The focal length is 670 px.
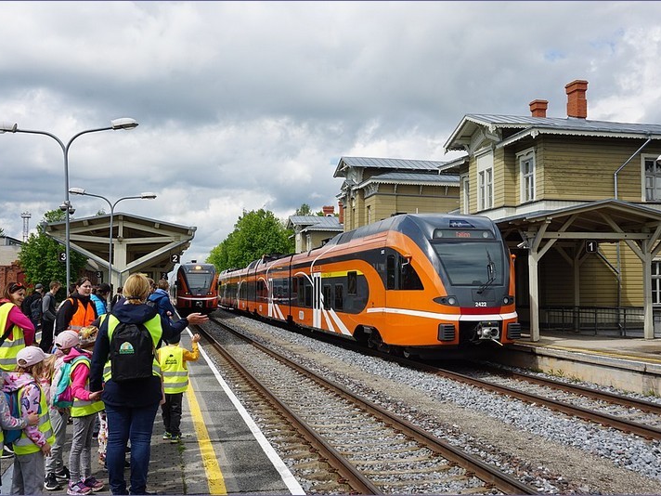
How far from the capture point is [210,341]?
22416mm

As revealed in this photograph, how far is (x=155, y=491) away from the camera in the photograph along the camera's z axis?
599 cm

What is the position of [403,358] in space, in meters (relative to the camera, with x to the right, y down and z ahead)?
(1.73, 2.63, 15.92)

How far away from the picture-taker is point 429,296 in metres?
13.4

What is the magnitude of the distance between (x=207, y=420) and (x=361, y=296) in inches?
309

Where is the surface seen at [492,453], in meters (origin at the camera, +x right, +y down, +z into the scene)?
(1.76, 2.24, 7.29)

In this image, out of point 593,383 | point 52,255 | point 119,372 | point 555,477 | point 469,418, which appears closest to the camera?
point 119,372

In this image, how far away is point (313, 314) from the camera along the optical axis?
21.6m

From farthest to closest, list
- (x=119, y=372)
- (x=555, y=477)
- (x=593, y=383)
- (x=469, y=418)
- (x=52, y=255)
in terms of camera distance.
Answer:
(x=52, y=255)
(x=593, y=383)
(x=469, y=418)
(x=555, y=477)
(x=119, y=372)

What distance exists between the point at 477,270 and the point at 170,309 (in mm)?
7840

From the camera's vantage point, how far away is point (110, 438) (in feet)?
17.3

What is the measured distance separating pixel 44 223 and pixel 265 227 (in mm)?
43814

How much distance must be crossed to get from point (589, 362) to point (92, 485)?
10.0 meters

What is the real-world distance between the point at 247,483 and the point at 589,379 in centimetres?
894

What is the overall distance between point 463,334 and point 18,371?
9.75 m

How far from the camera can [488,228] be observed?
47.1 feet

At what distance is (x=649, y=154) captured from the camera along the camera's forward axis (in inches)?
953

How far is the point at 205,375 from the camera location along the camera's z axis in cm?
1392

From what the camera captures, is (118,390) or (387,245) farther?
(387,245)

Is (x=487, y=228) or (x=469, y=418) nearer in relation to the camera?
(x=469, y=418)

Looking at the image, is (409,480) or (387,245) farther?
(387,245)

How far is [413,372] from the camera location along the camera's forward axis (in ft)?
46.3

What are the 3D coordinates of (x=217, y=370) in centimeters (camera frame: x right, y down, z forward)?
(-248, 268, 1484)
